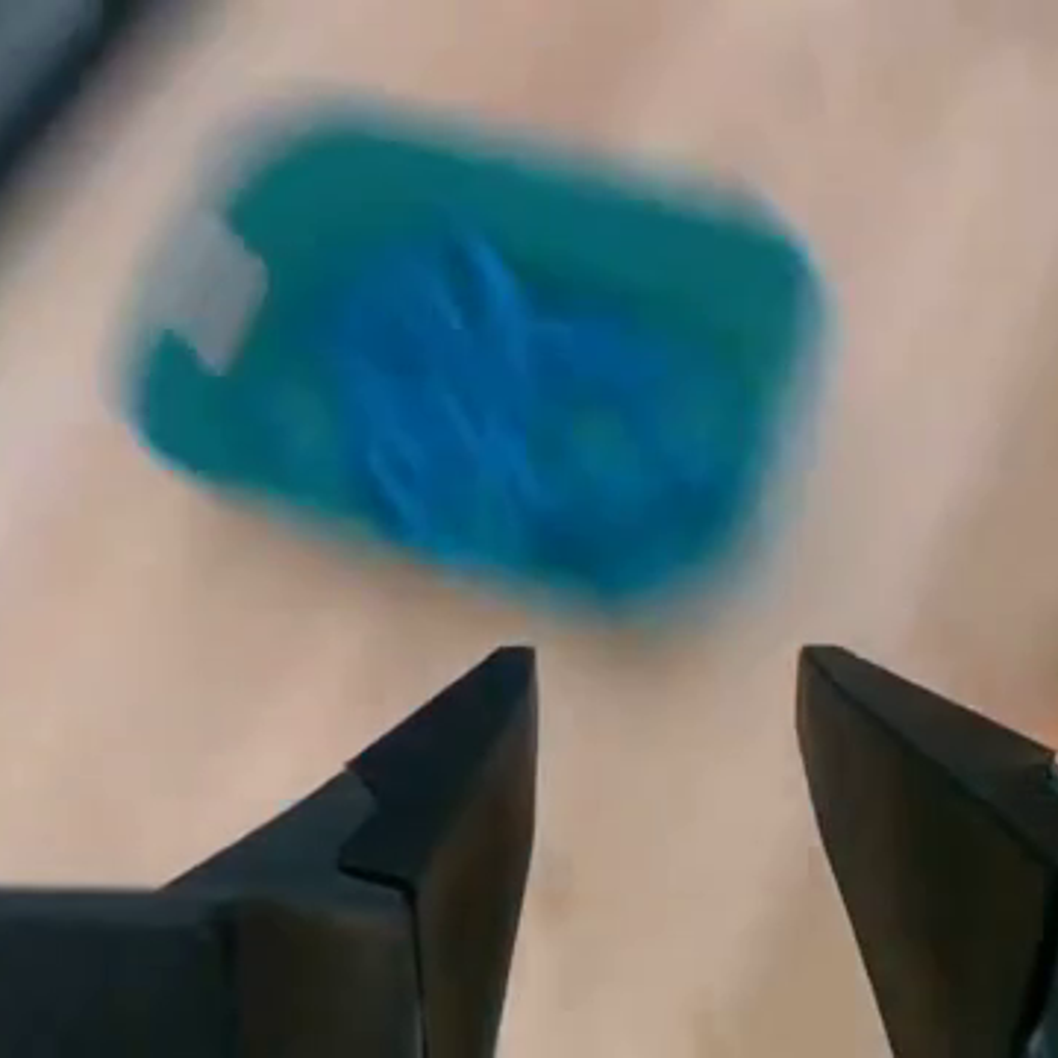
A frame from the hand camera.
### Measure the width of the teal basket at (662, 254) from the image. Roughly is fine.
approximately 10 cm

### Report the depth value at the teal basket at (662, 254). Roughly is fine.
approximately 24 cm

